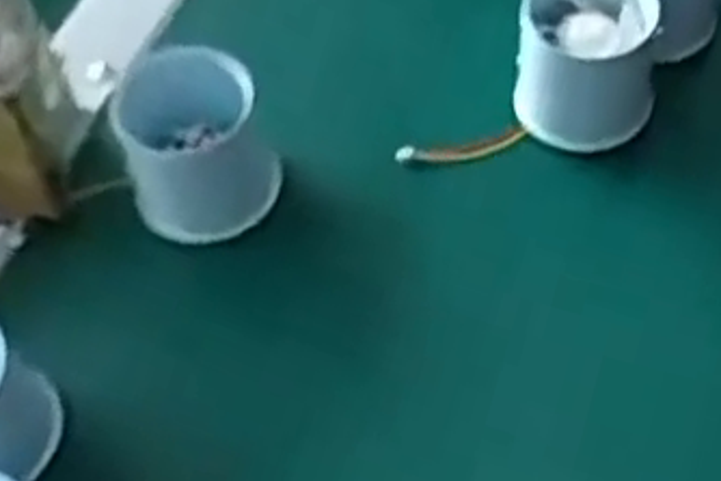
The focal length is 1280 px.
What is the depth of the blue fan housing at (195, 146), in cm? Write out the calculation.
Edges: (161, 48), (229, 243)
Physical span: about 7.7 cm
Apparent span = sqrt((229 - 161)^2 + (243 - 48)^2) = 207 px
Distance = focal length * physical span / apparent span = 1280 * 7.7 / 207 = 47.6 cm
